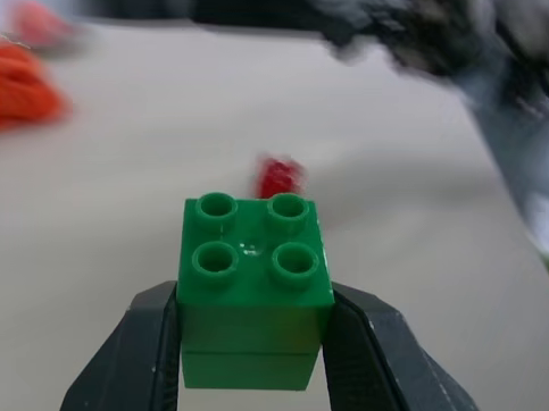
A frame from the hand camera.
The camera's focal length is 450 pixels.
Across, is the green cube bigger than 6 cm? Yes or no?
no
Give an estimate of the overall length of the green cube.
~4.7 cm
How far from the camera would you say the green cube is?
~9.1 cm
